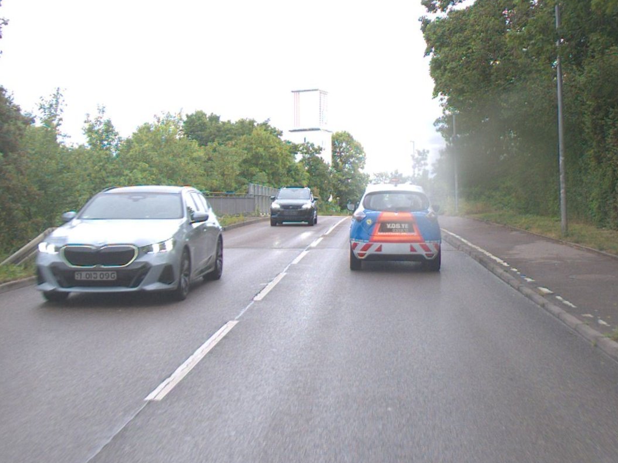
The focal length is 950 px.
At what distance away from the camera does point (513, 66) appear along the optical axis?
3363 cm

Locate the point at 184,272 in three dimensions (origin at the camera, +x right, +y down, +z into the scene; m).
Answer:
(-1.72, 0.53, 13.38)

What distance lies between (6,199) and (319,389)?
36.9 feet

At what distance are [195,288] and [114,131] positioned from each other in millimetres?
58742

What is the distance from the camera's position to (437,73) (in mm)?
38124

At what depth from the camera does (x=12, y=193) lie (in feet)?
60.3

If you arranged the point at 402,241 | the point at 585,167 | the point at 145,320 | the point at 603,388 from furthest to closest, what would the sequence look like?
the point at 585,167
the point at 402,241
the point at 145,320
the point at 603,388

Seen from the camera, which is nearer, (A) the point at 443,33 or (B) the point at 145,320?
(B) the point at 145,320

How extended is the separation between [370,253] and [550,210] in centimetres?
1913

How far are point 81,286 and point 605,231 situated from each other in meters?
14.8

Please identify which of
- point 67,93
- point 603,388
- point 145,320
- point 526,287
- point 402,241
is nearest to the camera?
point 603,388

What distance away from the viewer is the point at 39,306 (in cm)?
1287

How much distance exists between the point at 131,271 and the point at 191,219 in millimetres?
1625

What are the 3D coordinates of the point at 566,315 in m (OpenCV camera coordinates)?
(3.06, 0.95, 11.13)

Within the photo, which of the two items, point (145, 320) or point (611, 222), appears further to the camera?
point (611, 222)

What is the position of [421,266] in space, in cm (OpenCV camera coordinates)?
(198, 59, 1658)

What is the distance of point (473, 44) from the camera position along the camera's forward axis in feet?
112

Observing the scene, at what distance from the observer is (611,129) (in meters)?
23.6

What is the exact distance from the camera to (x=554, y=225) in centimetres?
2815

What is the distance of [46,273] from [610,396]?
11.6 metres

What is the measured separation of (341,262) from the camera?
19.4 m

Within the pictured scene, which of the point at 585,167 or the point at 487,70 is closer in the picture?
the point at 585,167

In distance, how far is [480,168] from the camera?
63.9 meters
